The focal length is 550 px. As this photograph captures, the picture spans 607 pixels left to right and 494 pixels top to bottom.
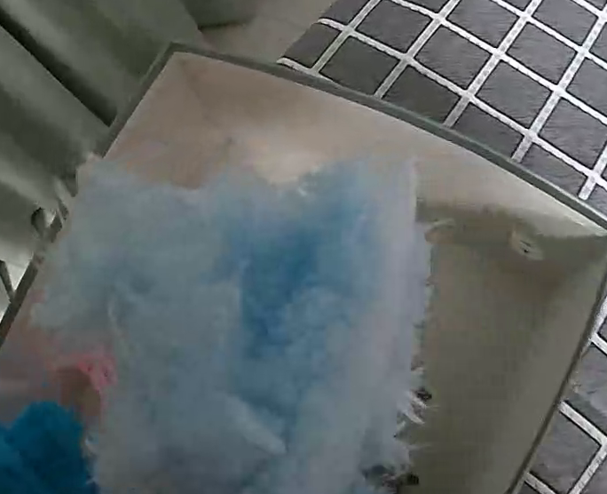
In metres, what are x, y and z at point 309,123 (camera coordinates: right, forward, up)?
(0.003, 0.242, 0.056)

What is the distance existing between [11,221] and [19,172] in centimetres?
12.6

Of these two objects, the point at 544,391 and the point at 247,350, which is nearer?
the point at 247,350

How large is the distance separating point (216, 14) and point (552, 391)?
973 millimetres

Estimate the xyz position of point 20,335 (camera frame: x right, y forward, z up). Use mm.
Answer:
(-120, 208, -34)

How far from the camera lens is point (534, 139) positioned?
0.29 meters

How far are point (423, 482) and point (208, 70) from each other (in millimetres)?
217

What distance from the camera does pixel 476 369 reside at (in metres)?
0.26

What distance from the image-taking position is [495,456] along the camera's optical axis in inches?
8.00

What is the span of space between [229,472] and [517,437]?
13.5 centimetres

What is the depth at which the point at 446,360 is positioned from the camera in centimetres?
25.9

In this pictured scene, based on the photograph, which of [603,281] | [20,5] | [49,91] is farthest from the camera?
[49,91]

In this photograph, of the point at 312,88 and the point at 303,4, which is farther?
the point at 303,4

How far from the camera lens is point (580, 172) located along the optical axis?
0.28 m

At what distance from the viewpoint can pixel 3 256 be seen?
0.88 meters

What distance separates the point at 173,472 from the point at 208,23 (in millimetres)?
1030

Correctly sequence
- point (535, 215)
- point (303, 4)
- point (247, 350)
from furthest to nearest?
point (303, 4) > point (535, 215) > point (247, 350)

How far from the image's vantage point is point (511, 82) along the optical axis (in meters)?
0.30

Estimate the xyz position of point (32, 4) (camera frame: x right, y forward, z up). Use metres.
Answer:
(-0.349, 0.611, 0.333)

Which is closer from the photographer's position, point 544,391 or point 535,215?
point 544,391

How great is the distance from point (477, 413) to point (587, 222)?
114mm

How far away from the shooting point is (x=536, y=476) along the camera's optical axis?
23.9cm

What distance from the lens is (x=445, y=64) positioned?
308mm
